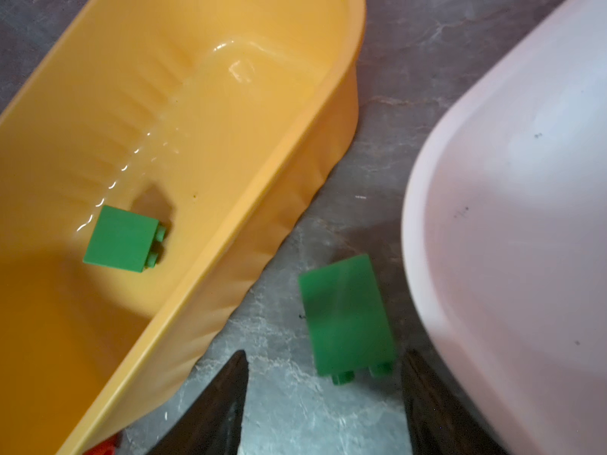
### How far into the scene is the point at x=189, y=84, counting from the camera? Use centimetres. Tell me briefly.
Along the camera's viewing axis, the point at x=189, y=84 is 19.9 centimetres out.

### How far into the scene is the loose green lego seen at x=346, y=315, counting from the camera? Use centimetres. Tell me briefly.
Along the camera's viewing axis, the loose green lego seen at x=346, y=315 is 10.1 centimetres out.

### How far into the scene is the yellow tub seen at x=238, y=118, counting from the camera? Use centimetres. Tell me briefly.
Along the camera's viewing axis, the yellow tub seen at x=238, y=118 is 17.8 centimetres out.

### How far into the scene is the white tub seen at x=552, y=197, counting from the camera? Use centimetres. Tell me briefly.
Along the camera's viewing axis, the white tub seen at x=552, y=197 is 10.5 centimetres out.

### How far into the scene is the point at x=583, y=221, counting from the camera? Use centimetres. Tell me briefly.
Along the camera's viewing axis, the point at x=583, y=221 is 10.0 centimetres out.

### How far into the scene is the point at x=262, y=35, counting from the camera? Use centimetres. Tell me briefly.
Along the camera's viewing axis, the point at x=262, y=35 is 17.2 centimetres out.

